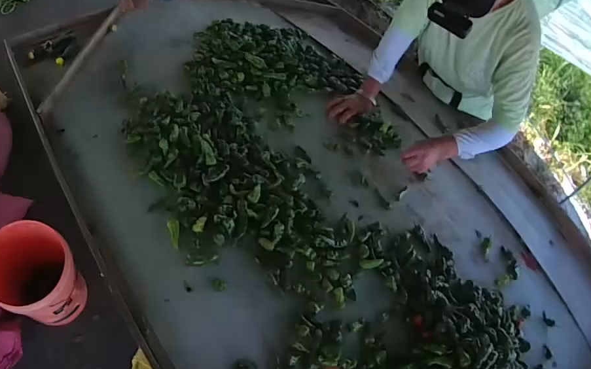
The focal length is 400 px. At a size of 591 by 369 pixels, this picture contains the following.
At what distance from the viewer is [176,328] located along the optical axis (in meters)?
0.71

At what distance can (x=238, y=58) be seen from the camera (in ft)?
3.87

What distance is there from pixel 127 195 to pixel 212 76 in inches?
18.34

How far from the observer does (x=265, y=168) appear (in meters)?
0.97

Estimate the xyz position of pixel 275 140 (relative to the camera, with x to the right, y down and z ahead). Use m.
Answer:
(-0.051, -0.113, 1.041)

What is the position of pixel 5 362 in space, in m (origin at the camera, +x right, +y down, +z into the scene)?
(-0.962, 0.688, 1.058)

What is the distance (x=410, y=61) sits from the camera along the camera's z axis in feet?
4.49

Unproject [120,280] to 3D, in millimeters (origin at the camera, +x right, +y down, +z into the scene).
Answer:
(-339, 200, 737)

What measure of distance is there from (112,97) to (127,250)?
474 millimetres

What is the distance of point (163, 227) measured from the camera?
2.672 feet

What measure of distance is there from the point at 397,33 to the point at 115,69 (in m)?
0.85

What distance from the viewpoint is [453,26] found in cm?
81.1

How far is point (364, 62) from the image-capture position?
1.37 metres

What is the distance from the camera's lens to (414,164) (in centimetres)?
102.2

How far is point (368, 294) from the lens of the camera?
0.86m
